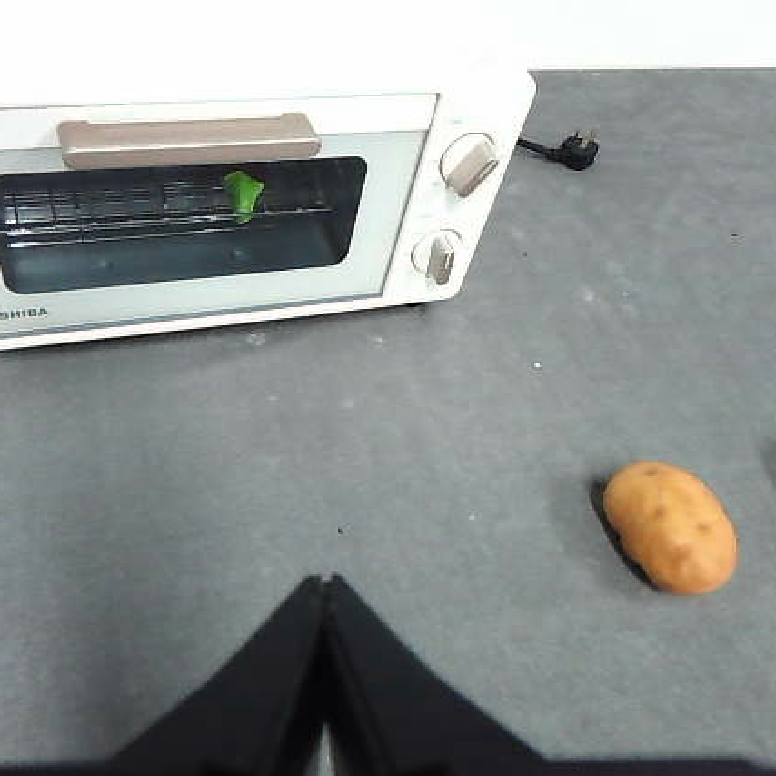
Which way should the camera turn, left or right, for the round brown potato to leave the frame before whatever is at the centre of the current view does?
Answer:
left
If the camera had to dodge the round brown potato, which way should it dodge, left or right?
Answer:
left
